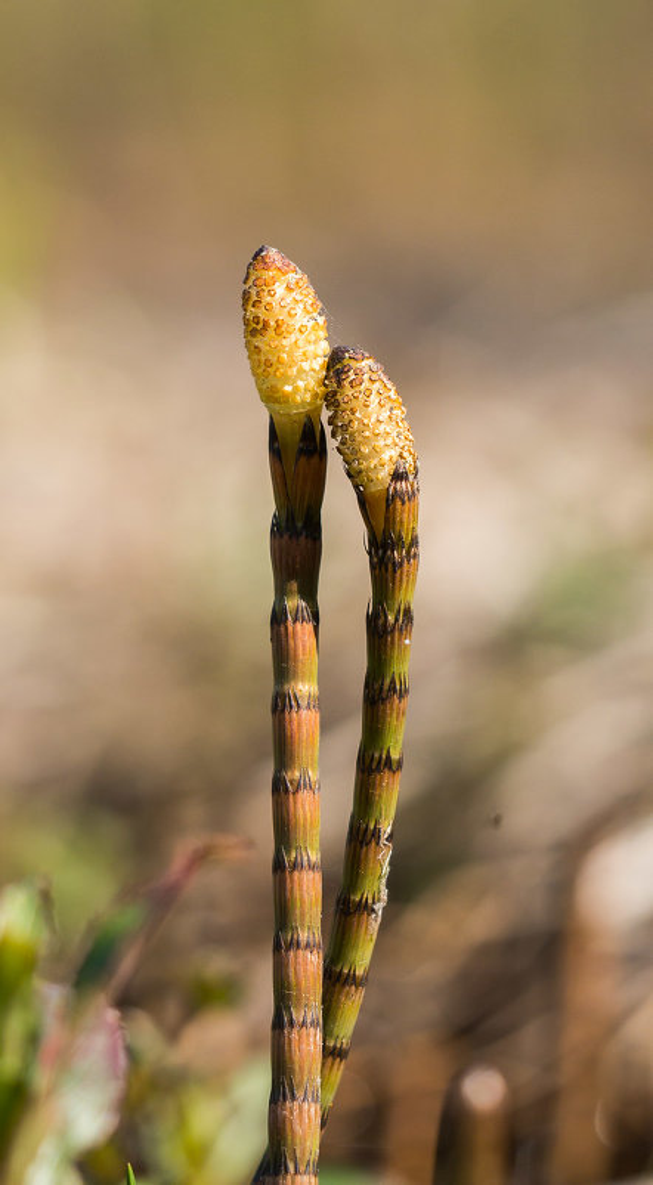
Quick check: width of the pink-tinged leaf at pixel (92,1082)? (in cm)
1.1 centimetres
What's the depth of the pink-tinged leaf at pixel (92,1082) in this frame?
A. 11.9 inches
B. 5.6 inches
A. 11.9 inches
